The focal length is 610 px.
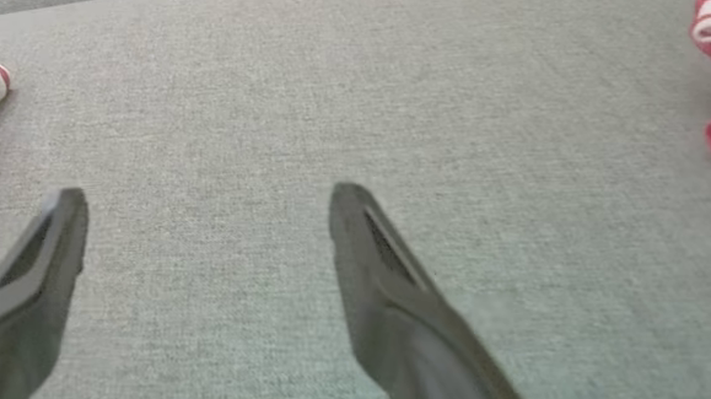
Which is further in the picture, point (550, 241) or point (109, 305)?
point (550, 241)

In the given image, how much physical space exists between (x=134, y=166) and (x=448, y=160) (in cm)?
10.9

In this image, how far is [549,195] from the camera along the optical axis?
0.678 feet

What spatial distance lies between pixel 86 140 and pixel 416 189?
0.124 meters

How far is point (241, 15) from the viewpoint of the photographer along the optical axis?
30.8 centimetres

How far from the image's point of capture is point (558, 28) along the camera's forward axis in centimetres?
28.6

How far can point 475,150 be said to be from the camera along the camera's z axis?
0.220m

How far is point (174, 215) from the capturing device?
0.631 feet

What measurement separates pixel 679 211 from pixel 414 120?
0.083 metres

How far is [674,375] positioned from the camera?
0.166m

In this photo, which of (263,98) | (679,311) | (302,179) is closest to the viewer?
(679,311)

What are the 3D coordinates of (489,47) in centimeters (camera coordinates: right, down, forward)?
(5.5, -6.5, 27.4)

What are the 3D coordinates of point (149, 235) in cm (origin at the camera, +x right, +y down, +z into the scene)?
(-6.5, 1.2, 18.6)

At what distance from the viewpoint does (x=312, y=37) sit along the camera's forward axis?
0.281m

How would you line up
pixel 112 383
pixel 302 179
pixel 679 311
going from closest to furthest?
pixel 112 383
pixel 679 311
pixel 302 179

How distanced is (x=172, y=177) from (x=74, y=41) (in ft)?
0.461

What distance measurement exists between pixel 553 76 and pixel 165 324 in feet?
0.578

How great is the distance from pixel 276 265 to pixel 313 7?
17.7cm

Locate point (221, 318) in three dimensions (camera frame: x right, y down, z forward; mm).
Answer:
(-37, 33, 167)

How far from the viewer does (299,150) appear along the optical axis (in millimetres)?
217

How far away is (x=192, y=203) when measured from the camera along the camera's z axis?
0.197 m

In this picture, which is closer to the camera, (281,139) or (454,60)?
(281,139)
